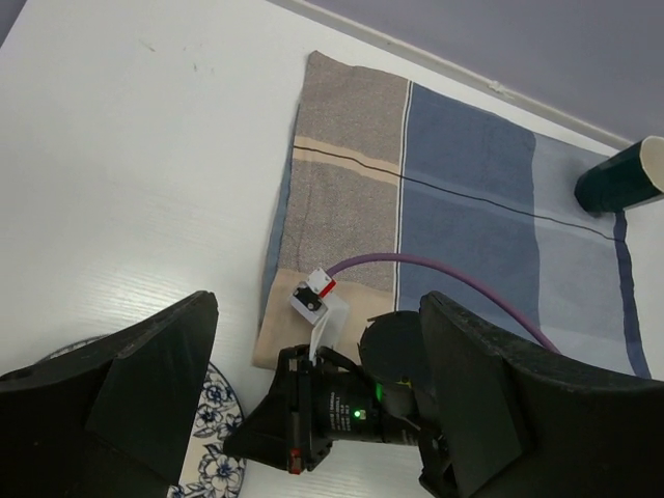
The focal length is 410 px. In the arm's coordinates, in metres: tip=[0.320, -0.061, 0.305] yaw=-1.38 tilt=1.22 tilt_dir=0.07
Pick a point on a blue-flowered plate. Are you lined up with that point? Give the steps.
Blue-flowered plate: at (213, 474)
Where the gripper would land if lowered straight down: (241, 353)
Error right in the picture: about -0.019 m
Error up in the picture: about -0.110 m
Picture right, in the arm's axes = (cos(yaw), sin(yaw)) = (cos(-1.38), sin(-1.38)) = (0.190, -0.982)
Picture up, in the arm's axes = (-sin(yaw), cos(yaw)) = (0.982, 0.190)
Move = error right * picture right + error up * picture up = -0.019 * (0.190, -0.982) + (-0.110) * (0.982, 0.190) = (-0.112, -0.002) m
Goal = tip + move = (0.320, -0.061) + (-0.112, -0.002) = (0.208, -0.063) m
Distance to move = sqrt((-0.112)^2 + (-0.002)^2) = 0.112 m
Lined up (within 0.02 m)? 0.112 >= 0.02, so no
